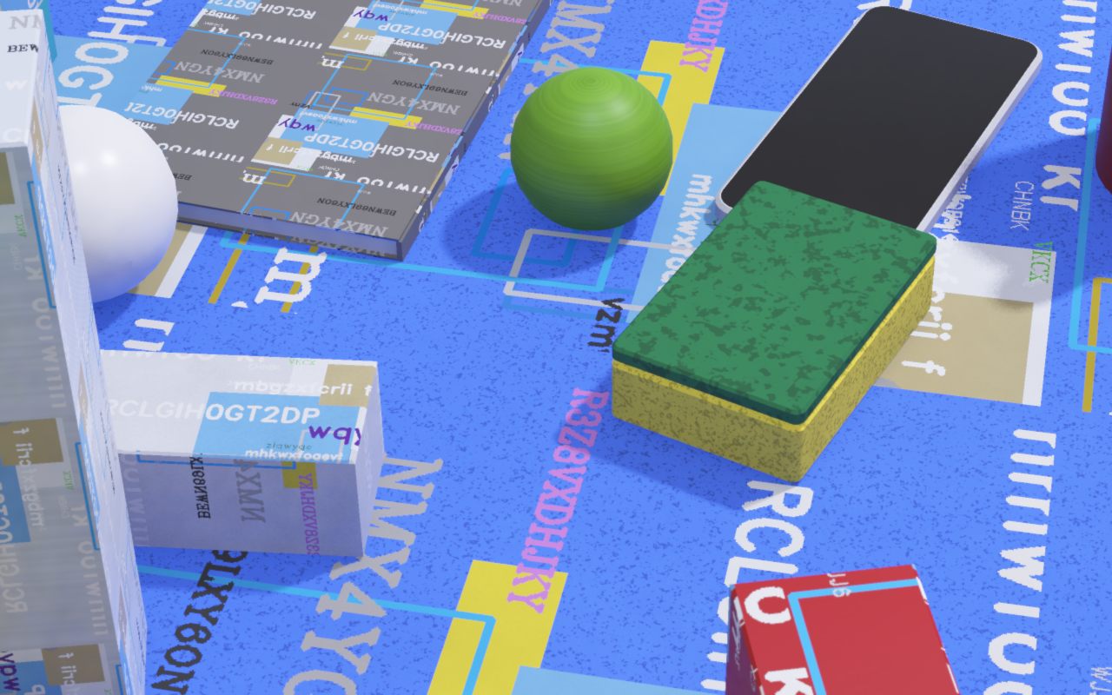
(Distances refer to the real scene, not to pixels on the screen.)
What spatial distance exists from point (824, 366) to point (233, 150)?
0.824 feet

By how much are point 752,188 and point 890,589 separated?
36.4 cm

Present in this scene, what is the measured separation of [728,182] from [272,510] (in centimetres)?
23.0

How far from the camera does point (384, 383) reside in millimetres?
827

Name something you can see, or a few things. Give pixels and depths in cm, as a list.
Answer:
- ball [592, 148]: 85.0 cm

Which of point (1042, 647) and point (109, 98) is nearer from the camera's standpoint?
point (1042, 647)

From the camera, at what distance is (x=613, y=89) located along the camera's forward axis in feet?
2.814

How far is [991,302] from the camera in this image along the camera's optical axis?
0.854m

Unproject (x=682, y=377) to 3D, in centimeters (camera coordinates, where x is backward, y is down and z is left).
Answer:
(-78.2, 0.9, -3.9)

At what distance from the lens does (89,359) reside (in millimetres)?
650

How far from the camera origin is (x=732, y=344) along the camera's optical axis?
0.791 metres

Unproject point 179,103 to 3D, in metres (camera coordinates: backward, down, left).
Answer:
(-0.938, -0.090, 0.140)

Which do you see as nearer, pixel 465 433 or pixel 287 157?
pixel 465 433

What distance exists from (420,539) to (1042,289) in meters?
0.238

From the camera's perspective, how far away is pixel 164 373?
771 mm

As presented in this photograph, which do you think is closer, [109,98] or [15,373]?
[15,373]

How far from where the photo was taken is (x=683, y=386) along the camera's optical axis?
0.786m

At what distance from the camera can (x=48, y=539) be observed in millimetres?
639
